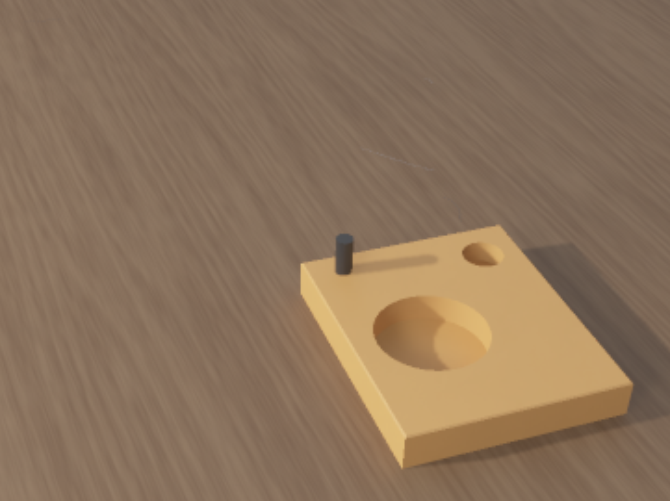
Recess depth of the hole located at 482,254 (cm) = 0.7cm
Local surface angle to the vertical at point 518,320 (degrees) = 90°
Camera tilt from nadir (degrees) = 55°
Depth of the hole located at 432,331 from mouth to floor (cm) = 0.8cm
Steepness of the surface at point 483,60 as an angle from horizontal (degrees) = 0°
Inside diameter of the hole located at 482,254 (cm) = 1.3cm
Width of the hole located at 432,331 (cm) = 3.4cm
